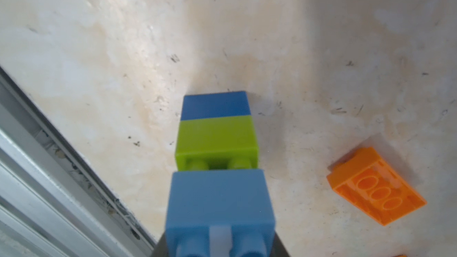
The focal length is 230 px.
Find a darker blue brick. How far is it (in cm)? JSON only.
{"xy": [214, 106], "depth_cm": 10.8}
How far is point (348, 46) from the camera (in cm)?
10.6
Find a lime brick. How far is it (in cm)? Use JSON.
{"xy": [217, 140], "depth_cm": 9.0}
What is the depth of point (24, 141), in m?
0.129
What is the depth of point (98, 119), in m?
0.121
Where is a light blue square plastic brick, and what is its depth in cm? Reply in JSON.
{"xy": [218, 203], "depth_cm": 7.1}
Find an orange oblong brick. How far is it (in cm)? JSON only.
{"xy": [377, 186], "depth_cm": 14.6}
